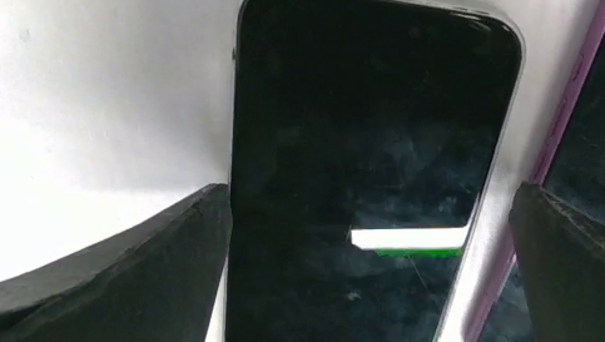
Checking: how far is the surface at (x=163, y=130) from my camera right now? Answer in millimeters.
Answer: 162 mm.
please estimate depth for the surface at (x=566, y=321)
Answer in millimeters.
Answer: 105 mm.
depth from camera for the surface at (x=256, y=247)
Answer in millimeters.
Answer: 172 mm.
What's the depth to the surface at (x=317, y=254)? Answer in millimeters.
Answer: 169 mm.
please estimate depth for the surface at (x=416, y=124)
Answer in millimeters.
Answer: 141 mm.
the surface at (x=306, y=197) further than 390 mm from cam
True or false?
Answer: False.
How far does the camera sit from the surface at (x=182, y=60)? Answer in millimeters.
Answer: 150 mm.
